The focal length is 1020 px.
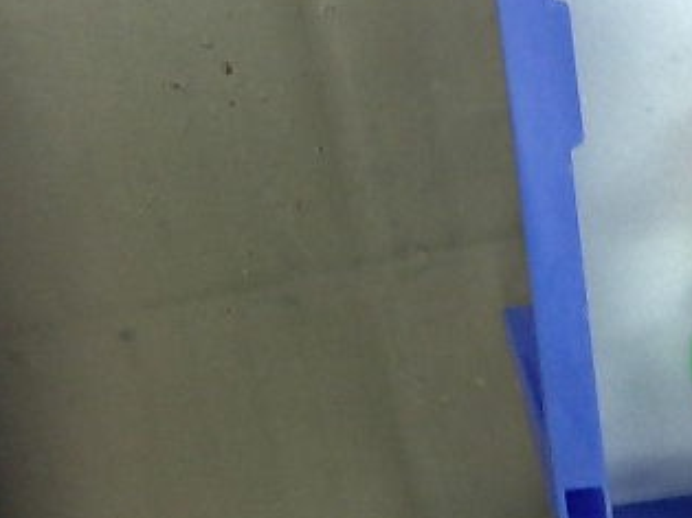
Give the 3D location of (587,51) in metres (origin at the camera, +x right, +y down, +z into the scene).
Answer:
(0.077, -0.066, 0.316)

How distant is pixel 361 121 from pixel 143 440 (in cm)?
14.0

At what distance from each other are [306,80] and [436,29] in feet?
0.15

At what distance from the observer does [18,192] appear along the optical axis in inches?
14.07

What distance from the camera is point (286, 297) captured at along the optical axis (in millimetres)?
360

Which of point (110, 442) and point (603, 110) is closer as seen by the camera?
point (603, 110)

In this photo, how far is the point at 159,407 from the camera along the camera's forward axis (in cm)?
37.3

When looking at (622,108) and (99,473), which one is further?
(99,473)

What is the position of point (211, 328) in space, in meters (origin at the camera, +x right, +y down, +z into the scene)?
(-0.047, 0.024, 0.365)

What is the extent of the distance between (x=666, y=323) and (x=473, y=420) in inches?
3.06

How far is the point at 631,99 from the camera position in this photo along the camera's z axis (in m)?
0.32

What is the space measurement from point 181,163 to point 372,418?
11.3 centimetres

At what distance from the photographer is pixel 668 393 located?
0.34 m

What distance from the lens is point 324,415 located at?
370mm

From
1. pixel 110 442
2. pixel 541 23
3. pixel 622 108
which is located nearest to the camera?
pixel 541 23

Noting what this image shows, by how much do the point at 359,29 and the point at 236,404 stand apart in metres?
0.14

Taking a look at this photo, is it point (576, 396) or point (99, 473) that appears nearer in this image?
point (576, 396)

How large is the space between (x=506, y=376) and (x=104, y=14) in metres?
0.19

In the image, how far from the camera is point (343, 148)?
1.136 ft

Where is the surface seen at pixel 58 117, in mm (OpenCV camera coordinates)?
(-98, -49, 350)

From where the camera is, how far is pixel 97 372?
1.219 feet

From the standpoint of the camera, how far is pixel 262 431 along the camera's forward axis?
373 mm

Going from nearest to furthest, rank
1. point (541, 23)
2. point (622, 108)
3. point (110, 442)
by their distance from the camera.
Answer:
point (541, 23) < point (622, 108) < point (110, 442)
